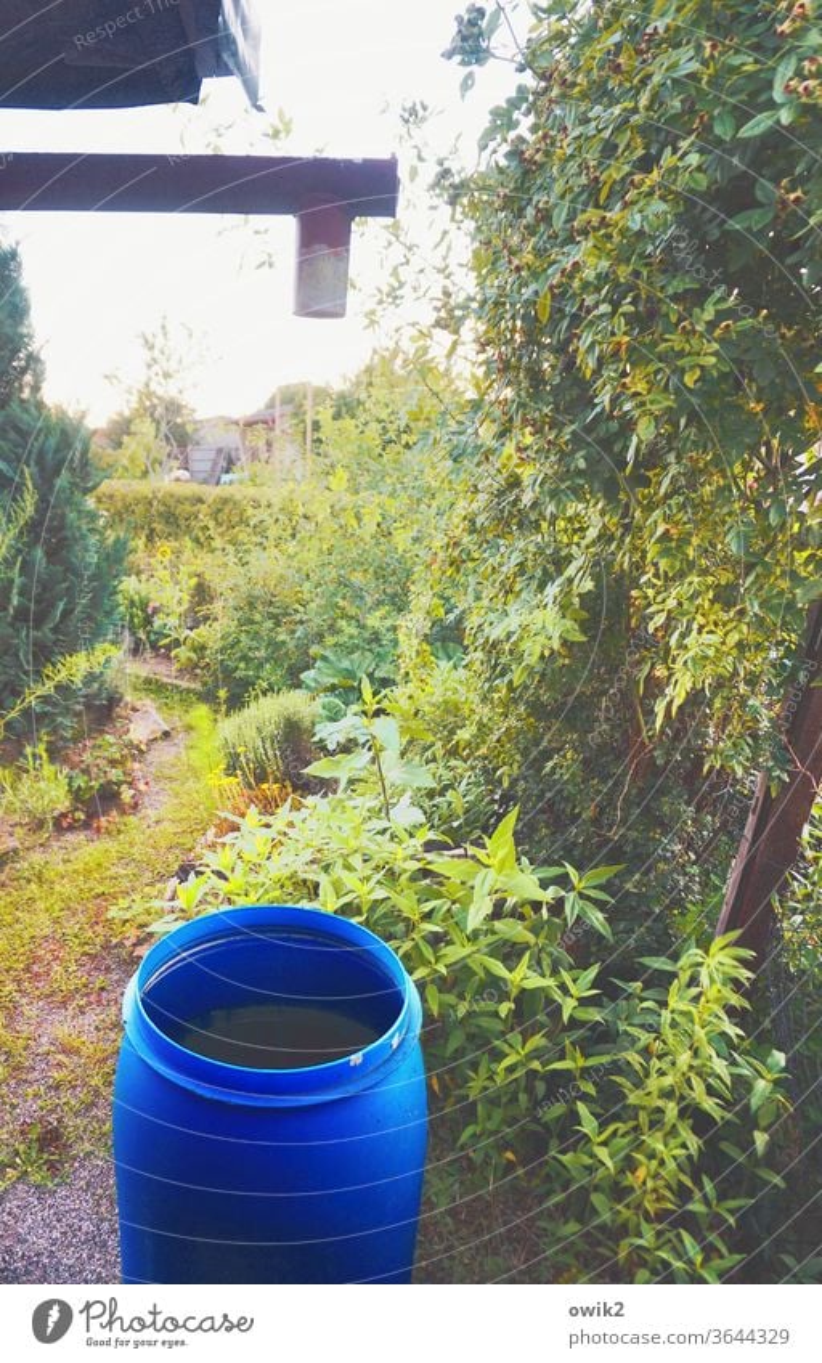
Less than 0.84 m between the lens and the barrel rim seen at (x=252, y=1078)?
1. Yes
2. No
2.
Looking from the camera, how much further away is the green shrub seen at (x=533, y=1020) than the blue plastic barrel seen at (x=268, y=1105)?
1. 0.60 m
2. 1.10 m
1.
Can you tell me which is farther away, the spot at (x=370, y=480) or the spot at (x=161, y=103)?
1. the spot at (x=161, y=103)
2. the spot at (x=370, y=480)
2.
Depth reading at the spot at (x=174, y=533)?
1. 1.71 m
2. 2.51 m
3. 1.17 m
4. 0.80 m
2.
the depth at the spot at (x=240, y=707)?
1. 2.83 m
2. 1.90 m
1.
